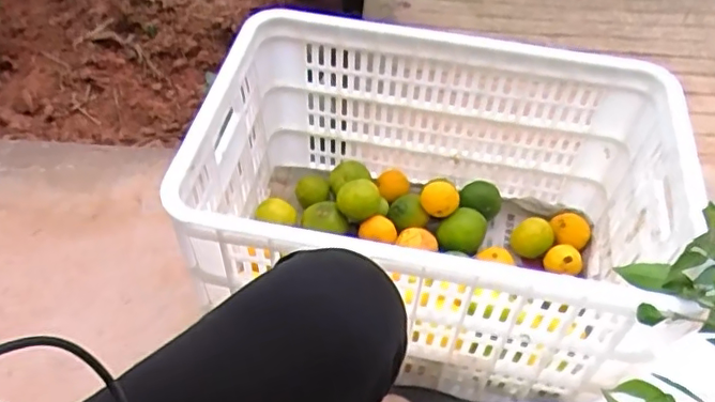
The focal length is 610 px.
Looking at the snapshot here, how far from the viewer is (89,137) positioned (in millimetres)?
1235

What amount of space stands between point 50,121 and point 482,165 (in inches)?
33.47

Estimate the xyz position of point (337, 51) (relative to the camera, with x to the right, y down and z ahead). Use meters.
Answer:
(-0.026, -0.198, 0.813)

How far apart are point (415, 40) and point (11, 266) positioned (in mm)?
774

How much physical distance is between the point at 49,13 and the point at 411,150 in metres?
1.044

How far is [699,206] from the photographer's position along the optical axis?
0.615 metres

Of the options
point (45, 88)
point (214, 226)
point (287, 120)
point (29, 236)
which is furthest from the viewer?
point (45, 88)

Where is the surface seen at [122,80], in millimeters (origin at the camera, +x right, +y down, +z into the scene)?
(-494, -253, 1288)

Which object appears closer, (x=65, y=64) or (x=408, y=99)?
(x=408, y=99)

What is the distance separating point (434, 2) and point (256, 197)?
794 millimetres

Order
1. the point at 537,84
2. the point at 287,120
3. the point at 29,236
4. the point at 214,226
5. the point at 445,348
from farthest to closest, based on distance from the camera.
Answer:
1. the point at 29,236
2. the point at 287,120
3. the point at 537,84
4. the point at 445,348
5. the point at 214,226

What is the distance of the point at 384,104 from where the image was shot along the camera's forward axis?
879 millimetres

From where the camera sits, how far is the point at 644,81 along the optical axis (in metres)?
0.766

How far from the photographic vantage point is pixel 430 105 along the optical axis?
2.802 ft

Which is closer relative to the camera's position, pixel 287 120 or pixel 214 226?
pixel 214 226

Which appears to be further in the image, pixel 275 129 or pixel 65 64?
pixel 65 64

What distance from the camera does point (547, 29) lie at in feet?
4.601

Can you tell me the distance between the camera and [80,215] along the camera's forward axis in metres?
1.080

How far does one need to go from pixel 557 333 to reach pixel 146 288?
27.91 inches

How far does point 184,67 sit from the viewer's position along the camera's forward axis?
132.5 cm

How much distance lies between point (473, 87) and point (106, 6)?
1033mm

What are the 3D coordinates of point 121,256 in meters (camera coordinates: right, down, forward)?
(-0.410, 0.096, 1.064)

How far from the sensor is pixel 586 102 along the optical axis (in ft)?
2.670
